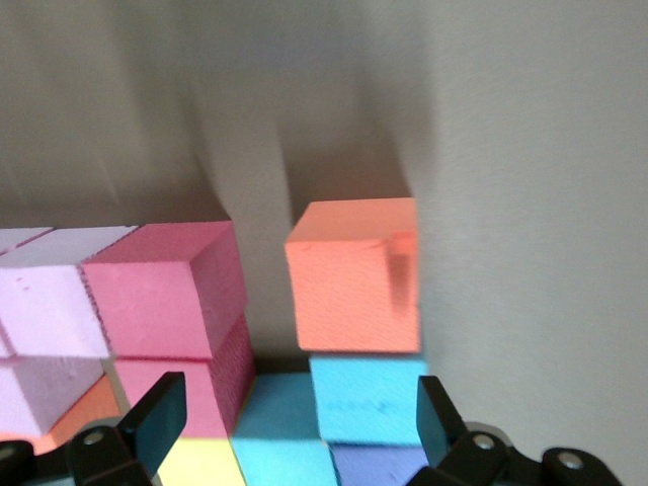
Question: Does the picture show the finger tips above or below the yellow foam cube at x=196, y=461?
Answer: above

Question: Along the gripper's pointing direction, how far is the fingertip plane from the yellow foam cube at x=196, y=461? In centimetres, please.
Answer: 8 centimetres

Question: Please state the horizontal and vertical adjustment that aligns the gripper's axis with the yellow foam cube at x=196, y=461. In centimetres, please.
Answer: left: 7 centimetres / down: 8 centimetres

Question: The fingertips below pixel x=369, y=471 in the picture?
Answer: no

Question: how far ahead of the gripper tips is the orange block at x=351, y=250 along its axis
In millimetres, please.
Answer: 8 millimetres

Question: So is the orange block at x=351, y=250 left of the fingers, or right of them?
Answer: right

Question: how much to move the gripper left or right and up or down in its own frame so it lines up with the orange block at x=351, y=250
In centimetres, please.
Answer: right: 2 centimetres / up: 6 centimetres

